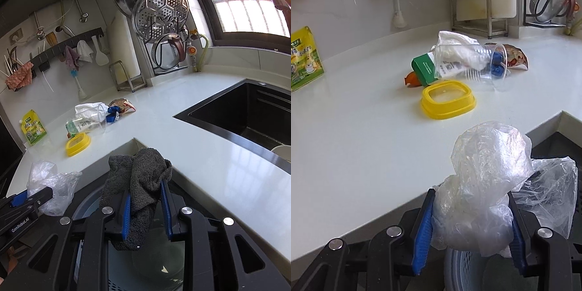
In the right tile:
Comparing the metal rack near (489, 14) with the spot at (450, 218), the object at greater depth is the metal rack near (489, 14).
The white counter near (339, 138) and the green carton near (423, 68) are 162 millimeters apart.
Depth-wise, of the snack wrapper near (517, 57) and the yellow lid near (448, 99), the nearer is the yellow lid.
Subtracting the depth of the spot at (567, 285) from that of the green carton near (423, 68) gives 249 millimeters.
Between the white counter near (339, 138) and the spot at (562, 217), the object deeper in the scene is the white counter near (339, 138).
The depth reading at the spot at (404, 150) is 216 millimeters.
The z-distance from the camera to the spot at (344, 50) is 556 millimeters.
